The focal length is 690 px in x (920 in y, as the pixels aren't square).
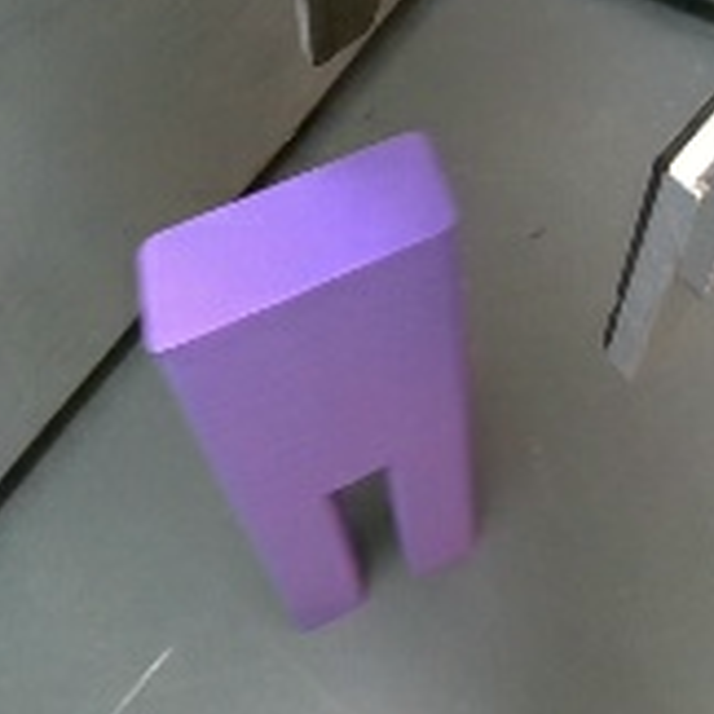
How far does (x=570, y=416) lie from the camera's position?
0.677ft

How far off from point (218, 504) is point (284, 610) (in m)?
0.034

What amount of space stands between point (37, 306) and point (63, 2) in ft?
0.250

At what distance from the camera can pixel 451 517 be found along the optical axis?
0.584 feet

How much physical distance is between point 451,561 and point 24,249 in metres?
0.151

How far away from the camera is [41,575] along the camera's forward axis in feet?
0.706

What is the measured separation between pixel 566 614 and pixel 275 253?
0.374 ft

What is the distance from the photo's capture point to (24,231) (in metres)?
0.226

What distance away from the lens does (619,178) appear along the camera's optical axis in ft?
0.802

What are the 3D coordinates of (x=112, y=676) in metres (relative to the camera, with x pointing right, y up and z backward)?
(-0.066, -0.065, -0.198)

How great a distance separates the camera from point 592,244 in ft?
0.766

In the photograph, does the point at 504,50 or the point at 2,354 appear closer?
the point at 2,354

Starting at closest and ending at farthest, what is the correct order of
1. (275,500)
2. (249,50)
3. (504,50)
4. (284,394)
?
(284,394), (275,500), (249,50), (504,50)

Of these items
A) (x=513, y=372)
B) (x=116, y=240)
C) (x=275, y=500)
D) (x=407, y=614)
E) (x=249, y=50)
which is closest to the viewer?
(x=275, y=500)

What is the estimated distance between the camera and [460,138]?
0.876 feet

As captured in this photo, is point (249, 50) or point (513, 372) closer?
point (513, 372)

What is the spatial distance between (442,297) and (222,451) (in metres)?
0.047

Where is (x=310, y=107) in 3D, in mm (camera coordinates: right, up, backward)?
(-18, 75, -276)

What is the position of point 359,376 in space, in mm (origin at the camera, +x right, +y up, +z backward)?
(1, -3, -132)

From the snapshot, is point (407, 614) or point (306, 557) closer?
point (306, 557)

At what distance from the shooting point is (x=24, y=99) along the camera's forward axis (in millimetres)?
227

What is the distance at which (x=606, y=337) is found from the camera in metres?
0.140

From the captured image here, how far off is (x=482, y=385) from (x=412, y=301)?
0.100m
